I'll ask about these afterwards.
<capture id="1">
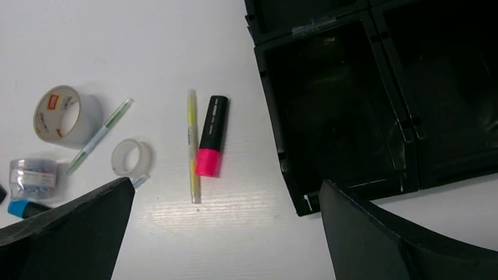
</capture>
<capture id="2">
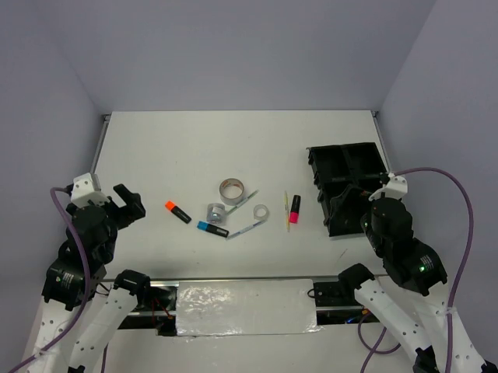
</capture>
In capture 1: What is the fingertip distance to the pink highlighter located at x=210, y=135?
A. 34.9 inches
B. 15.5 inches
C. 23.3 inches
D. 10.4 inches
D
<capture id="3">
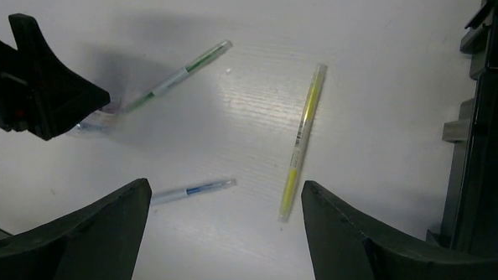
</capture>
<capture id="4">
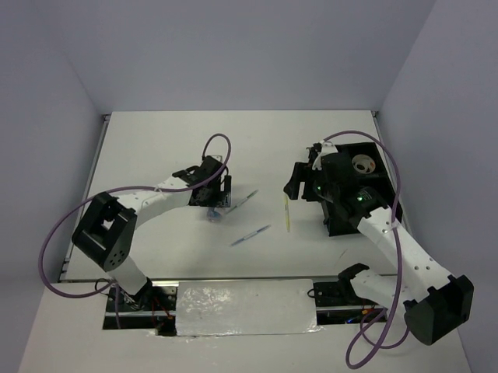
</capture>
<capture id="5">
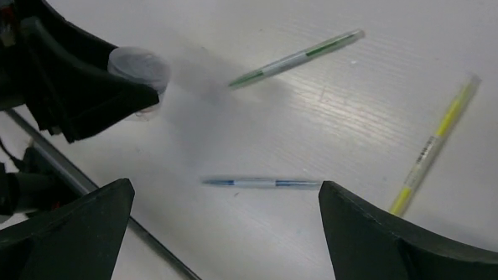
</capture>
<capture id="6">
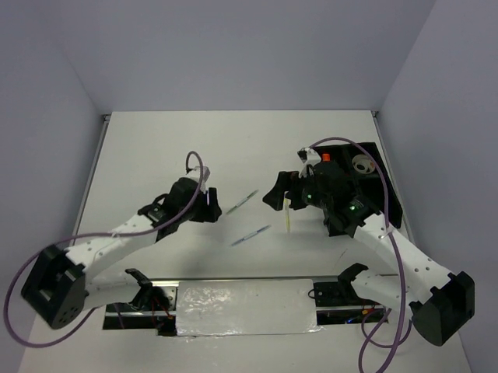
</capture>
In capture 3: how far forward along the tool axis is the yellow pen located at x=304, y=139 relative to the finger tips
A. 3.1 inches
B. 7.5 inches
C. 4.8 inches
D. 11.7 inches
C
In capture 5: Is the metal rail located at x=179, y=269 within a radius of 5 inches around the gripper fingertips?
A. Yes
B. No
B
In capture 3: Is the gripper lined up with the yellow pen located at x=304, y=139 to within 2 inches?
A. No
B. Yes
A
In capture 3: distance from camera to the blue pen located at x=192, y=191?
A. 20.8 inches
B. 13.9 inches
B
